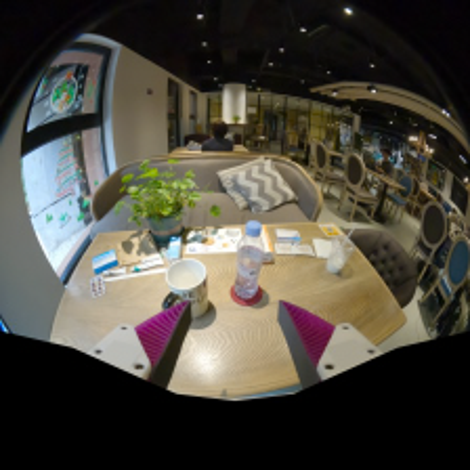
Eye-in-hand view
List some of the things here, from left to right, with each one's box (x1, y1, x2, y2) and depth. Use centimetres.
- gray sofa: [90, 151, 323, 237]; 130.0 cm
- white pill blister pack: [90, 275, 105, 298]; 44.3 cm
- blue and white box: [92, 250, 120, 275]; 51.4 cm
- green potted plant: [115, 159, 201, 245]; 54.9 cm
- white mug: [166, 258, 208, 317]; 41.2 cm
- blue and white box: [166, 235, 183, 260]; 56.8 cm
- printed paper menu: [185, 229, 243, 254]; 68.5 cm
- white cylindrical lamp: [222, 84, 245, 124]; 405.3 cm
- gray zigzag pillow: [231, 159, 298, 212]; 135.6 cm
- clear plastic water bottle: [235, 220, 264, 300]; 37.4 cm
- printed paper menu: [319, 225, 342, 237]; 77.6 cm

